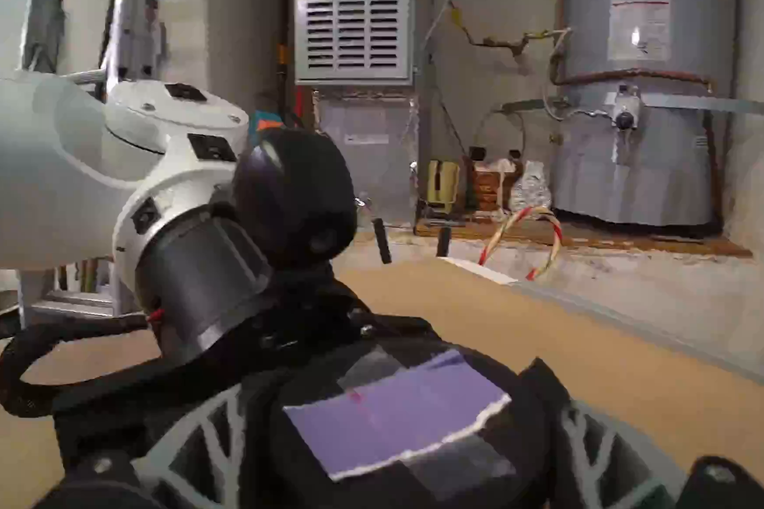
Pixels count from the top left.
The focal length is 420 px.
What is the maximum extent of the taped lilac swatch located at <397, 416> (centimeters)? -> 4.7
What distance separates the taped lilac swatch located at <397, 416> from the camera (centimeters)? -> 9.7
